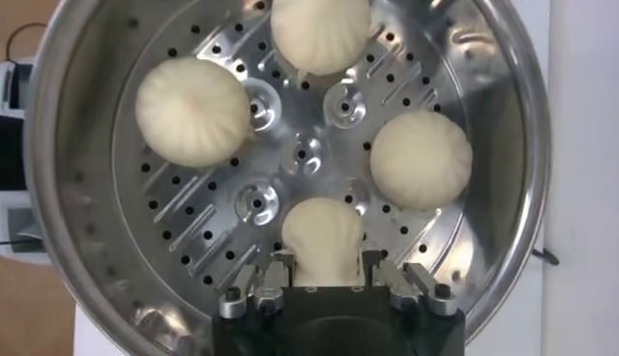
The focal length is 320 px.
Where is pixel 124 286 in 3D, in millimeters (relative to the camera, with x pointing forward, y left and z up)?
(207, 123, -67)

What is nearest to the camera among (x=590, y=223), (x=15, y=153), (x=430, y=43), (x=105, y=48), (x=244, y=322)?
(x=244, y=322)

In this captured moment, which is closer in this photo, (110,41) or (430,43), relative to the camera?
(110,41)

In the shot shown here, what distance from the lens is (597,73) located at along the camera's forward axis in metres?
0.387

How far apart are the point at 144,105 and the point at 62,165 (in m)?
0.059

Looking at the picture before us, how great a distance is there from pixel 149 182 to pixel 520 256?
0.258 m

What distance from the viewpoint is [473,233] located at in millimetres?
232

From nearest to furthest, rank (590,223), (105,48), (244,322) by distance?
1. (244,322)
2. (105,48)
3. (590,223)

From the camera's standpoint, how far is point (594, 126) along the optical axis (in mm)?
389

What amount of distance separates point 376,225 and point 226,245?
0.119 meters

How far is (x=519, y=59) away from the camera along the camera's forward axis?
200mm

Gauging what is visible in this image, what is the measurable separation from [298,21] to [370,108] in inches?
3.26

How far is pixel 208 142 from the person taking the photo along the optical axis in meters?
0.212

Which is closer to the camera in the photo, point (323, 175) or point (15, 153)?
point (323, 175)

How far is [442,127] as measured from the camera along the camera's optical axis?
0.218m

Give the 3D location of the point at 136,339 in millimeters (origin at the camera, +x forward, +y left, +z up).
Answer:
(170, 95, -84)

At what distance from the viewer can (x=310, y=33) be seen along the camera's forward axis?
8.44 inches

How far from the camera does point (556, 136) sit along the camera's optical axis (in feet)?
1.389

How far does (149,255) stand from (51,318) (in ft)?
3.859

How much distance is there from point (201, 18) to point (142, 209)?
150 mm

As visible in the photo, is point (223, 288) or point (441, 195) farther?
point (223, 288)

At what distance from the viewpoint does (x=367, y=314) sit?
0.144 meters

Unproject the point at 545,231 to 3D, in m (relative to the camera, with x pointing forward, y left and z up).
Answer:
(0.426, -0.315, -0.065)
